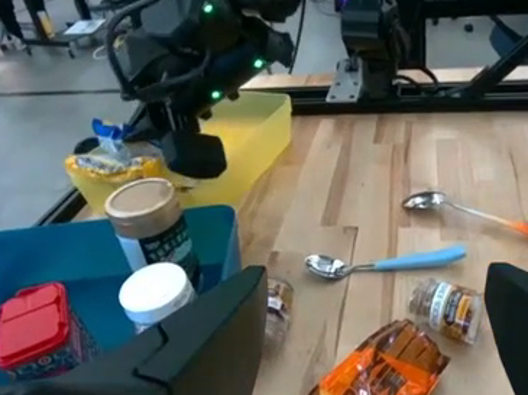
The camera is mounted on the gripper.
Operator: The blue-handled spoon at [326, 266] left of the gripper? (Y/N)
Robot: Y
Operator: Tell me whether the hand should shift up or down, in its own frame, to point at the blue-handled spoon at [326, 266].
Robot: down
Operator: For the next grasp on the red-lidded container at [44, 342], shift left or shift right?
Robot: left
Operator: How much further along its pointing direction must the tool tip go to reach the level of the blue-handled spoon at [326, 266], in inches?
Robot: 12.0 inches
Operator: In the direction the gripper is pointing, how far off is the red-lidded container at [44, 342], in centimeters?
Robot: 16.7 centimeters
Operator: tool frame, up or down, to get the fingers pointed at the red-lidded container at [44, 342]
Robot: down
